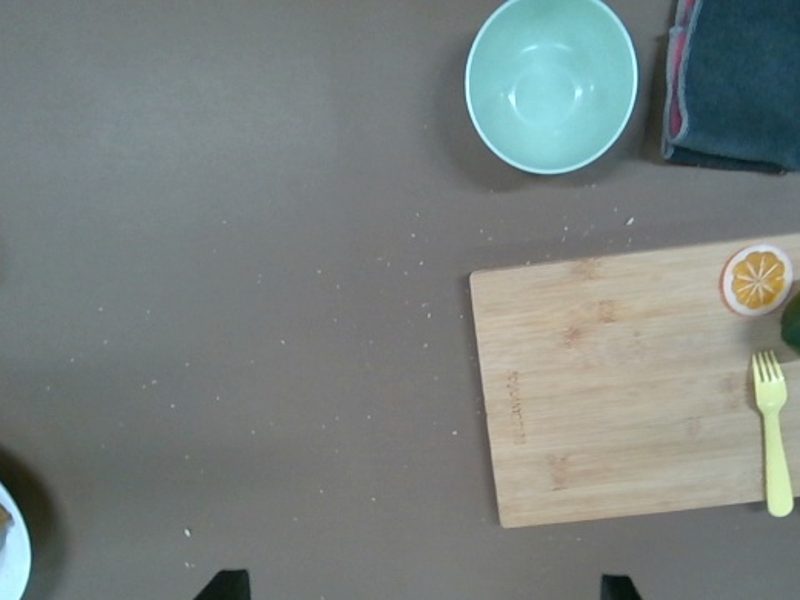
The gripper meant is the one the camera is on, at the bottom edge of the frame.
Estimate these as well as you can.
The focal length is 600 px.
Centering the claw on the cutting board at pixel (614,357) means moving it 14 cm right and 3 cm up.
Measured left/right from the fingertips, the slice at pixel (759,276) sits 25 cm right.
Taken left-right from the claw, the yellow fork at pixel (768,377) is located 27 cm right.
